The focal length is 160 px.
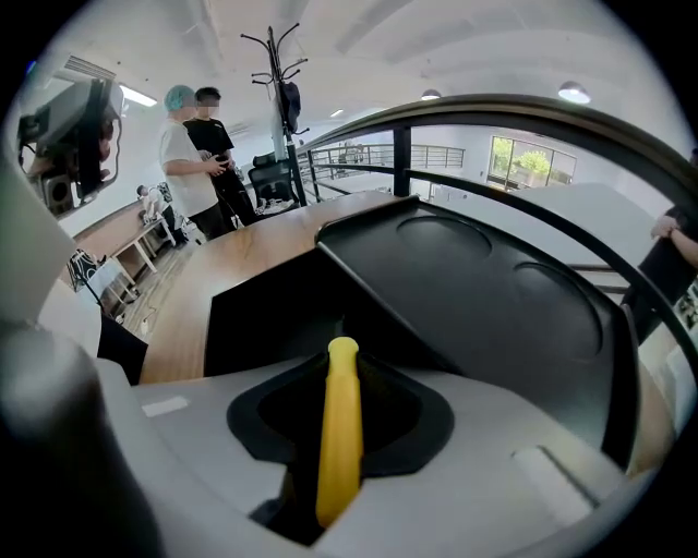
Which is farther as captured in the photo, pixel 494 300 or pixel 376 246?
pixel 376 246

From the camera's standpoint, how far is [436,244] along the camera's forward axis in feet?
0.435

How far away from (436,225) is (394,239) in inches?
2.25

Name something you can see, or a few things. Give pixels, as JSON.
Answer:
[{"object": "yellow screwdriver", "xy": [339, 429]}]

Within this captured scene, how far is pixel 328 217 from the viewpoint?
385 mm

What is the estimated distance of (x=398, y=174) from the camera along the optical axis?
1.923 feet

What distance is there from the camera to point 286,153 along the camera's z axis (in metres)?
0.788

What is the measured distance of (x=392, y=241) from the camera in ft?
0.471

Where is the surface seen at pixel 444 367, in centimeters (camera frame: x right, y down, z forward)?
(4.4, 4.3, 6.3)

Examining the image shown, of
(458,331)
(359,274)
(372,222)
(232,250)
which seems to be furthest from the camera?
(232,250)

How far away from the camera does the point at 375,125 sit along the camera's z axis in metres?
0.512

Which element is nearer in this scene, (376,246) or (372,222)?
(376,246)

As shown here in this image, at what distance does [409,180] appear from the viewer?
1.926ft

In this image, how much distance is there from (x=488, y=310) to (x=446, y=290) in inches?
1.11

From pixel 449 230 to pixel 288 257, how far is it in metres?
0.239

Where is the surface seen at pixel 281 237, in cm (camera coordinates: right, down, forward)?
(-14.3, -8.1, 33.5)

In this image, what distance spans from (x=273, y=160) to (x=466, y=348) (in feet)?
7.551

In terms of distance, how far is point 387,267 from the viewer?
0.387 ft
